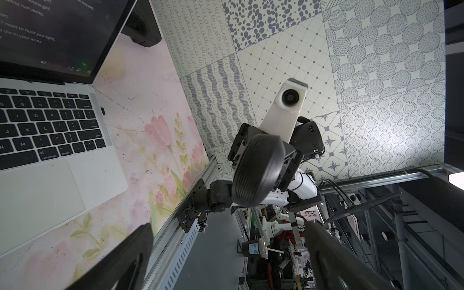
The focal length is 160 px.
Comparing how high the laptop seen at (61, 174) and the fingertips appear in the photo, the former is higher.
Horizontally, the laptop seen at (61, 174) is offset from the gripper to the left.
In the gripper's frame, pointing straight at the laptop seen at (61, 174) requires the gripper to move down.
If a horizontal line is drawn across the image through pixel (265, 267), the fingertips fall above it.
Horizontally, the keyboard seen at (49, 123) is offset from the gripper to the left.
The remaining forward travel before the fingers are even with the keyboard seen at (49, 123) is 18 cm.
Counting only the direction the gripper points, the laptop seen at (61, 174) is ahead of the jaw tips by 14 cm.
